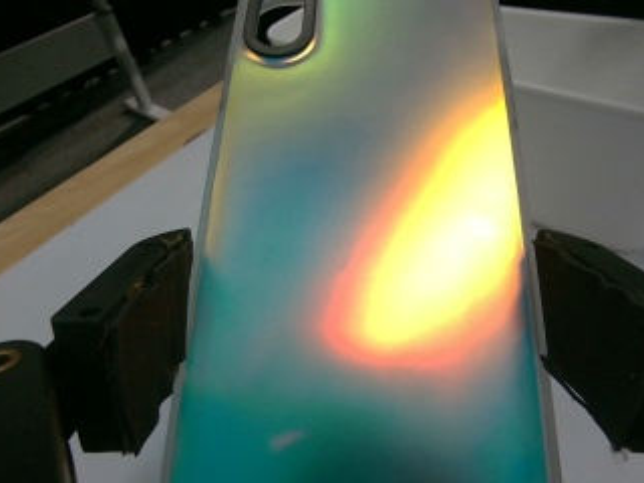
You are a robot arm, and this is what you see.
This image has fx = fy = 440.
Question: Say whether the surface at [250, 55] is located less than 7 inches from the camera that shot this.
Answer: Yep

Question: Distance of the surface at [576, 95] from the lens? Use a full sentence.
Answer: From the viewpoint of this photo, the surface at [576, 95] is 8.1 inches away.

Question: Quick one: the surface at [401, 200] or the surface at [13, 316], which is farther out from the camera? Use a full sentence.
Answer: Of the pair the surface at [13, 316] and the surface at [401, 200], the one farther out is the surface at [13, 316].

Question: The surface at [312, 85] and the surface at [600, 79]: how much farther off is the second one? Use a full sentence.
Answer: Measured from the camera, the surface at [600, 79] sits behind the surface at [312, 85] by 7.4 inches.

